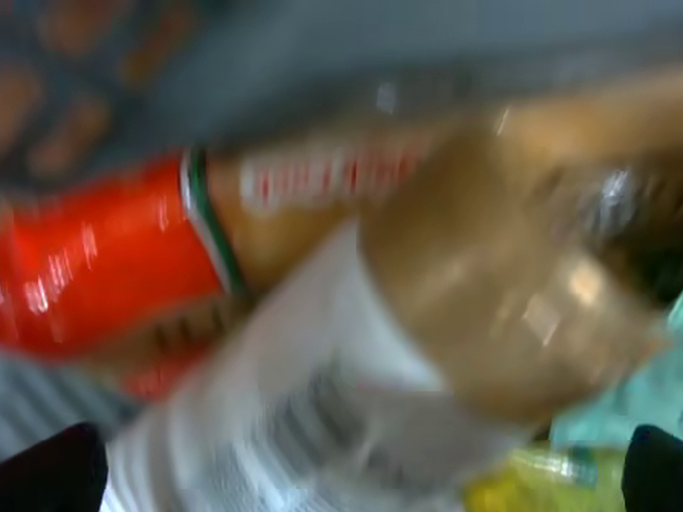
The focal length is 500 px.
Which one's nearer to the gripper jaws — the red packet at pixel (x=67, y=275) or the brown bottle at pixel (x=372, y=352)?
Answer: the brown bottle
